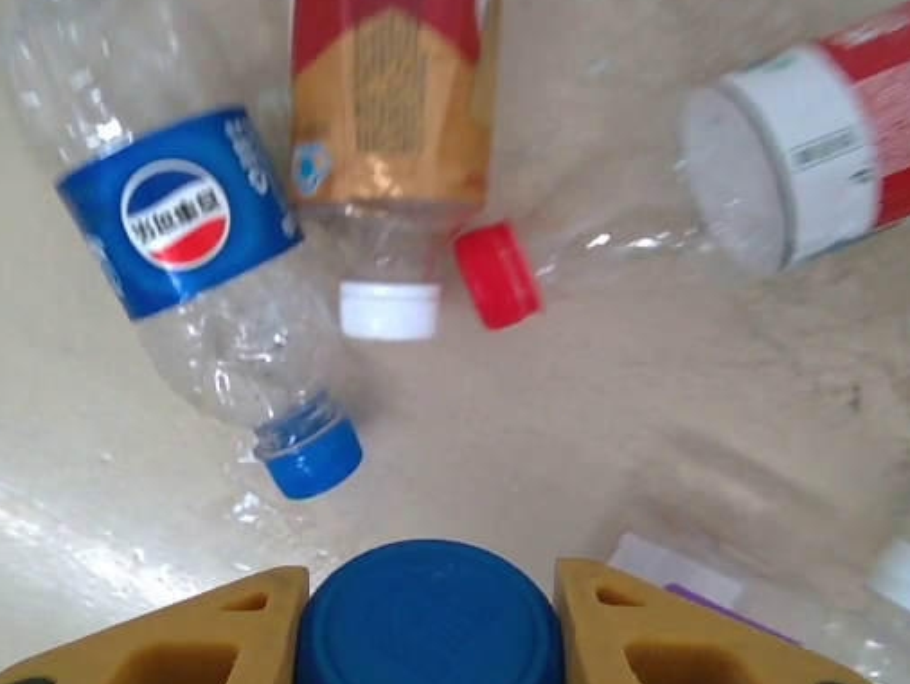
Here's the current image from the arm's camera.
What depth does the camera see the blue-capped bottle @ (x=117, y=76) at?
Its depth is about 17.7 cm.
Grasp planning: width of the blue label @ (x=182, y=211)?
I'd put it at 5.1 cm.
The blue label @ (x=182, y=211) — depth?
It's roughly 17.9 cm from the lens.
